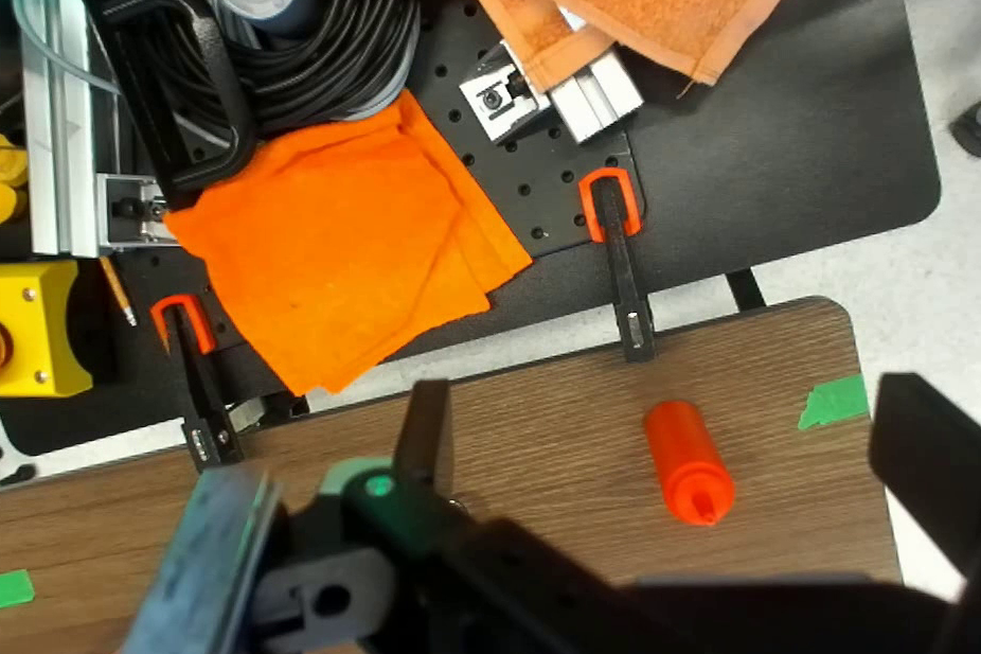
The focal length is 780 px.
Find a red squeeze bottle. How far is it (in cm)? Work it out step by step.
Location: (693, 476)
Opposite edges: (658, 477), (716, 449)
Apparent size = √((716 − 658)² + (477 − 449)²) = 64 px
True size ≈ 3.4 cm
Distance from the camera = focal length × true size ÷ apparent size = 780 × 3.4 ÷ 64 = 41.4 cm
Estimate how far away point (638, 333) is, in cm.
41.6
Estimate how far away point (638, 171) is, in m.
0.436
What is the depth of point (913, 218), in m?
0.430
